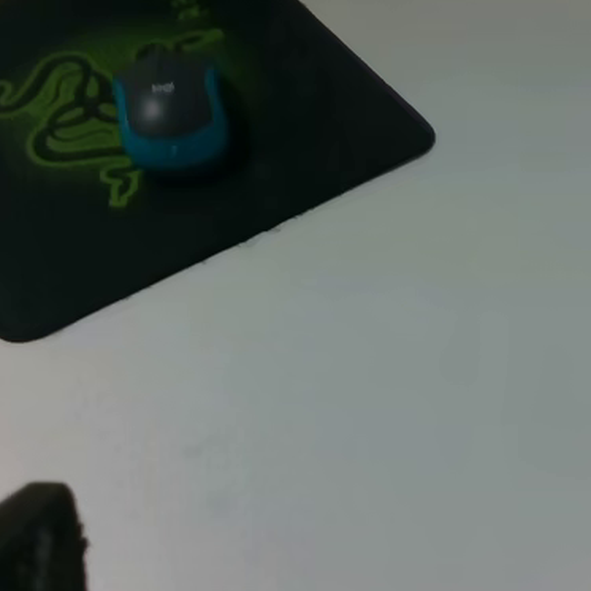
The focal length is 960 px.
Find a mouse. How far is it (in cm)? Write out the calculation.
Pixel: (171, 116)
Edge pixels: (161, 49), (182, 175)
Span in the image = sqrt((182 - 161)**2 + (175 - 49)**2) = 128 px
True span ~ 7.1 cm
Depth = focal length * true span / span in the image = 960 * 7.1 / 128 = 53.2 cm
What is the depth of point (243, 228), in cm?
49.4
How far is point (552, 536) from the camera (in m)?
0.386
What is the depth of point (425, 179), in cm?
51.6
